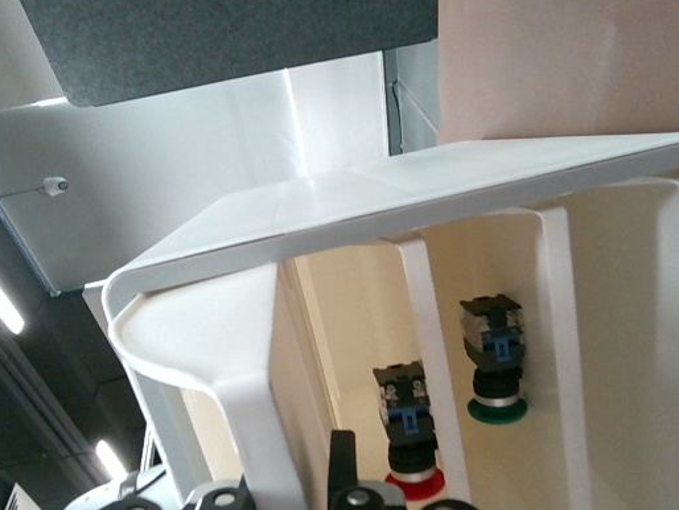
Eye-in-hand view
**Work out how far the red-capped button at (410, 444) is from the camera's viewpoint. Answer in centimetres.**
30.4 centimetres

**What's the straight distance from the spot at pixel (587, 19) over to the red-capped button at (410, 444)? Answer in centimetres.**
29.6 centimetres

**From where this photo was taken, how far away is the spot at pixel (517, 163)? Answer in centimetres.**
26.7 centimetres

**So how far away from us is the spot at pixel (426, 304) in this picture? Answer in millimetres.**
240 millimetres

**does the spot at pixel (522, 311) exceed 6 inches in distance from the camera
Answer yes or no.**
yes

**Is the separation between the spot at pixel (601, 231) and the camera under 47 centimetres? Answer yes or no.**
yes

